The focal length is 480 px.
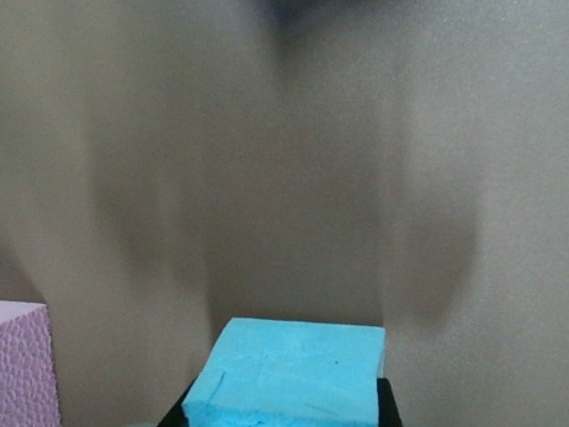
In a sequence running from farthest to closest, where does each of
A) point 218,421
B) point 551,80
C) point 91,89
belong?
point 91,89
point 551,80
point 218,421

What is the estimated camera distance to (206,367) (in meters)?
0.148

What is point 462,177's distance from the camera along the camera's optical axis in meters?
0.164

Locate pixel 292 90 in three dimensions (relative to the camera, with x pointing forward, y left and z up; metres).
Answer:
(0.173, -0.003, 0.044)

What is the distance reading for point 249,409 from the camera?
0.126 m

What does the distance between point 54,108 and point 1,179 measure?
39 mm

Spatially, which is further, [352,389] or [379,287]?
[379,287]

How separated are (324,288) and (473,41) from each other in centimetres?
10.1

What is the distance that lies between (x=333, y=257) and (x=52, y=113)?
0.124m

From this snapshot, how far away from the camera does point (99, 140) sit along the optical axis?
193 mm

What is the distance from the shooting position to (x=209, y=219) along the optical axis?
0.613 ft

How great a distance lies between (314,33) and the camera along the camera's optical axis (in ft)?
0.555

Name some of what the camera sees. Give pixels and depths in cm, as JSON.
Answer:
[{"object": "sky-blue foam cube", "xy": [292, 411], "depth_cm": 12.6}]

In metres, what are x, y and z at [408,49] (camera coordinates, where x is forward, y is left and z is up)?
(0.163, -0.042, 0.056)

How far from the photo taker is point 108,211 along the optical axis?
7.71 inches

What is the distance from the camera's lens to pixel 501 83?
15.7 centimetres

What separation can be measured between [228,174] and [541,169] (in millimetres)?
112
